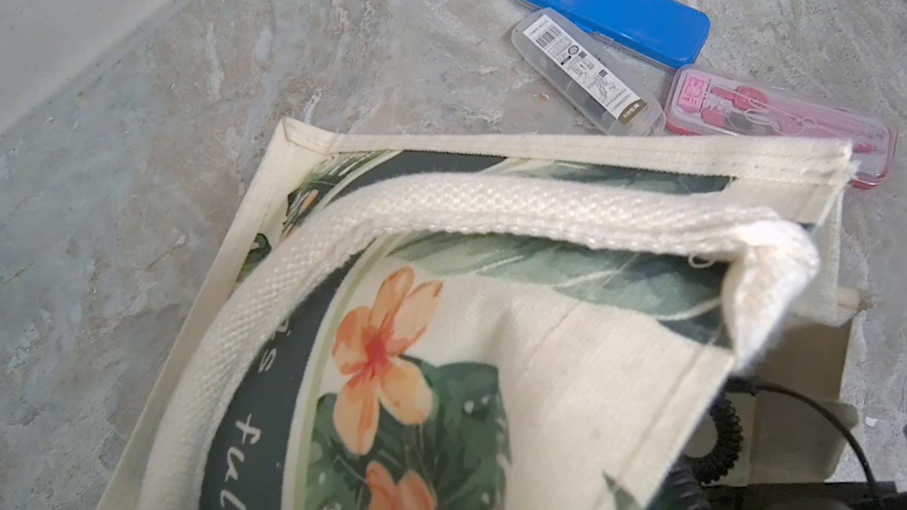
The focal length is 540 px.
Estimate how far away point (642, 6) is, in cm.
42.7
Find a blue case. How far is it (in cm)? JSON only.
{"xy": [658, 27], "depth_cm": 42.1}
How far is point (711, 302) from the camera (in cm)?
9.1
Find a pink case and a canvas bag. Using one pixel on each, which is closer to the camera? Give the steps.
Pink case: at (711, 105), depth ~ 40.2 cm
Canvas bag: at (452, 378), depth ~ 11.1 cm
Depths: 11.1 < 40.2
Answer: canvas bag
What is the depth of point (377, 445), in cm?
11.7
